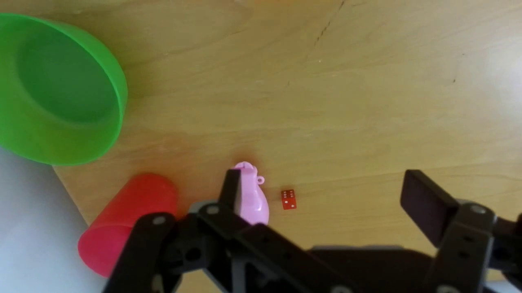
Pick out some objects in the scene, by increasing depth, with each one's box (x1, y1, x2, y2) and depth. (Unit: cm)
- red plastic cup: [78, 173, 177, 278]; 25.0 cm
- green plastic bowl: [0, 13, 128, 165]; 27.0 cm
- red die: [281, 190, 297, 210]; 32.5 cm

